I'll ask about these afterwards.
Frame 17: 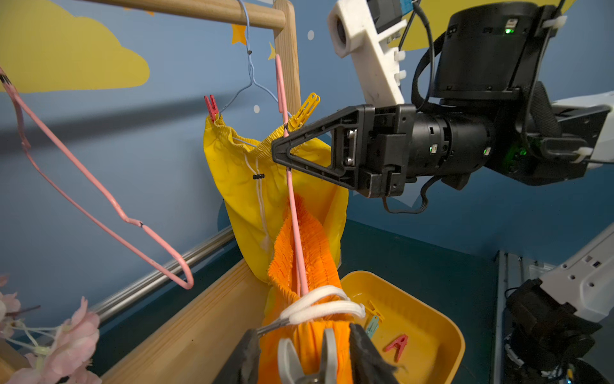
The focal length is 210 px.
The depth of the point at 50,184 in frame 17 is 395 mm.
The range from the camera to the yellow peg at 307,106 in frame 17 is 329 mm.
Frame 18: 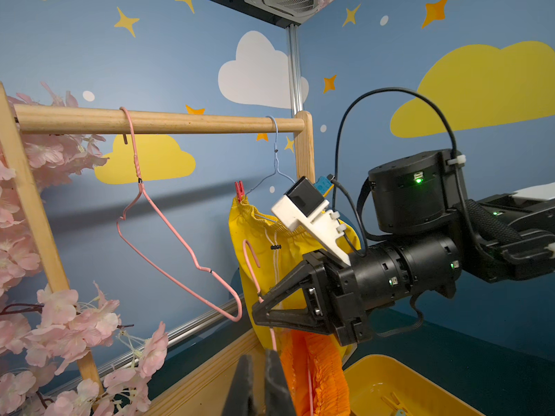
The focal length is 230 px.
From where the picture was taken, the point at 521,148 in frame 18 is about 563 mm away.
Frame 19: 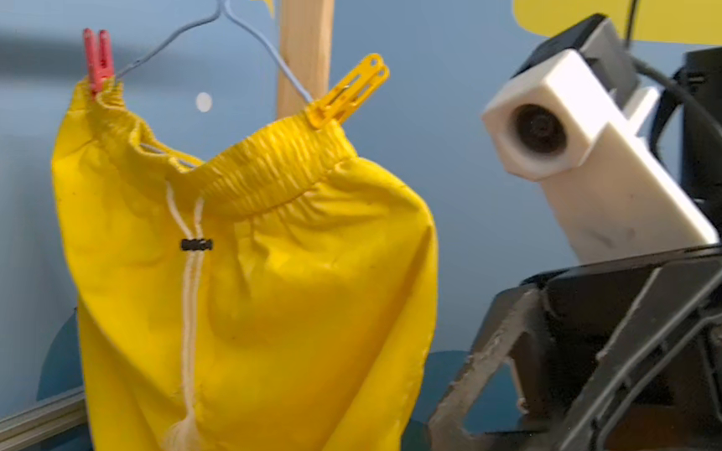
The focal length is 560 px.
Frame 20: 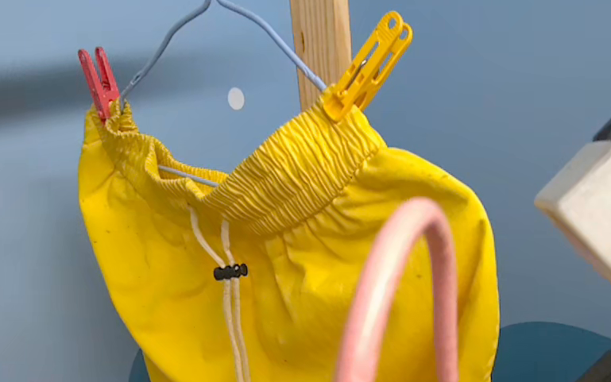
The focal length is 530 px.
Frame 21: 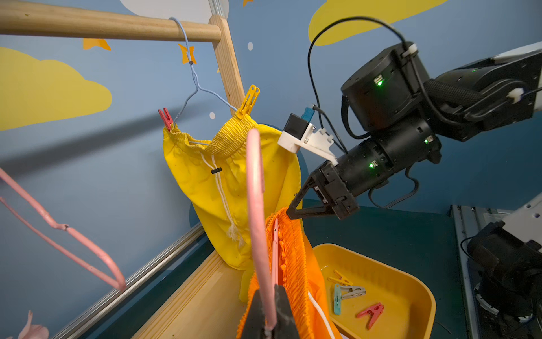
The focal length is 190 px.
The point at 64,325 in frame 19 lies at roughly 631 mm from the camera.
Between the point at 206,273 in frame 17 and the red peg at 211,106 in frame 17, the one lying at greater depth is the point at 206,273 in frame 17.
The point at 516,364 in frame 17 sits 370 mm from the camera.
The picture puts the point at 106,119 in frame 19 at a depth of 458 mm.
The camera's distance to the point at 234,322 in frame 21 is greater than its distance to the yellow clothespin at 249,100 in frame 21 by 96 mm.
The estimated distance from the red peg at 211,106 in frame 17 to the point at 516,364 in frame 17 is 730 mm.
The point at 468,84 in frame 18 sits 600 mm from the camera.
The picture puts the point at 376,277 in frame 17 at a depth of 509 mm.
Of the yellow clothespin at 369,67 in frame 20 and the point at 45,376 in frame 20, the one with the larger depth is the point at 45,376 in frame 20.
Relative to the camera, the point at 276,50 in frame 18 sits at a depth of 818 mm.
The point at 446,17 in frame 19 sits 728 mm from the camera.
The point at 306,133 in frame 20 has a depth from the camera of 315 mm.
